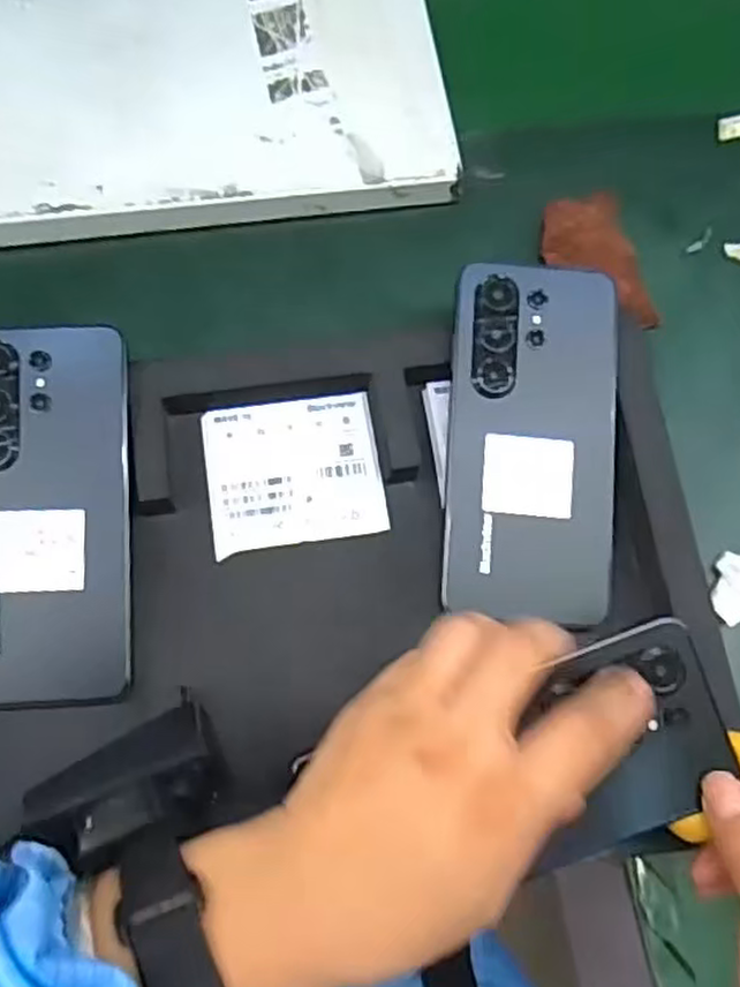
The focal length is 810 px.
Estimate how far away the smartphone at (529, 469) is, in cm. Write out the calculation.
Opposite edges: (536, 266), (524, 617)
Physical span across the view ≈ 16.4 cm
Apparent span = √((536 - 524)² + (617 - 266)²) = 351 px
Depth = focal length × physical span / apparent span = 810 × 16.4 / 351 = 37.8 cm
